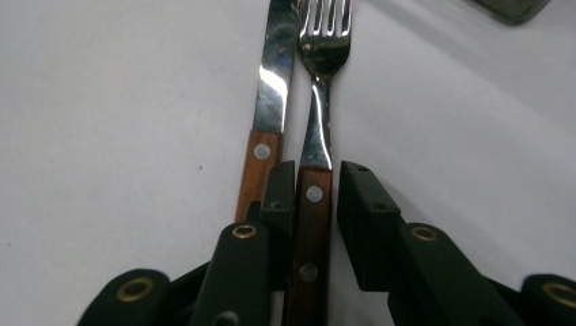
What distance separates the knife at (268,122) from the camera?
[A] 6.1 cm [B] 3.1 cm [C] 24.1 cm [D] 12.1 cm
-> [D] 12.1 cm
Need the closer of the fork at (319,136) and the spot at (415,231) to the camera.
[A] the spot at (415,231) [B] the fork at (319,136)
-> [A] the spot at (415,231)
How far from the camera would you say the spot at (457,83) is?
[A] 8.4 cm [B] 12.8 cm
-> [B] 12.8 cm
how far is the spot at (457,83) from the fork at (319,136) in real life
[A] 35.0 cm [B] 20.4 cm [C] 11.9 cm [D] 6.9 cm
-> [D] 6.9 cm
